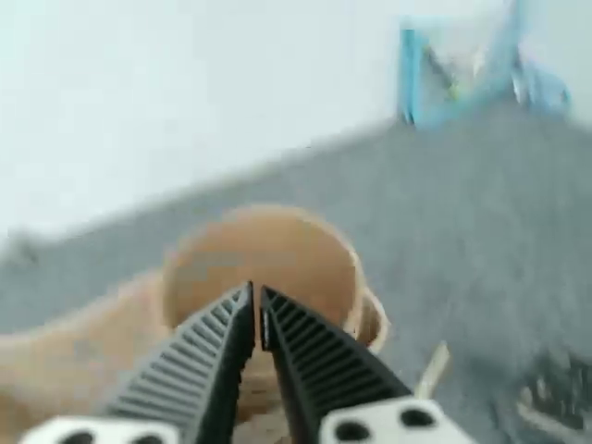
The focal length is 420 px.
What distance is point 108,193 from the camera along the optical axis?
1.391 ft

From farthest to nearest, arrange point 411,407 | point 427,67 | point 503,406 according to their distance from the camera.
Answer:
point 427,67, point 503,406, point 411,407

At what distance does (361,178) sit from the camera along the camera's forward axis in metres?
0.47

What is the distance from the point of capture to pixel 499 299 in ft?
1.15

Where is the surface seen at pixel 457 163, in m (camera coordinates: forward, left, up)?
(0.495, -0.192, 0.072)

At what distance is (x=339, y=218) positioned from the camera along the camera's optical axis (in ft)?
1.39

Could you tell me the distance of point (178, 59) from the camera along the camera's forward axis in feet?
1.28

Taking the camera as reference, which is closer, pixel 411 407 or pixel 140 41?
pixel 411 407

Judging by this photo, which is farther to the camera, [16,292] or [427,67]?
[427,67]

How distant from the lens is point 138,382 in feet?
0.28

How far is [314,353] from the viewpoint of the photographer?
3.70 inches

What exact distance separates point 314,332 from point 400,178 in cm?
39.7

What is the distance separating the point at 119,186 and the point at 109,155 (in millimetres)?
35

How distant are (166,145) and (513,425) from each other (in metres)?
0.38

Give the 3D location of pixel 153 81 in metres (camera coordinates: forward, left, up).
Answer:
(0.388, 0.131, 0.132)

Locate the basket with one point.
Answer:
[64, 356]

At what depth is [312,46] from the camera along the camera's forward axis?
0.46m

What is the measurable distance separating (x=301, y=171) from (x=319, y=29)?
15.4 cm
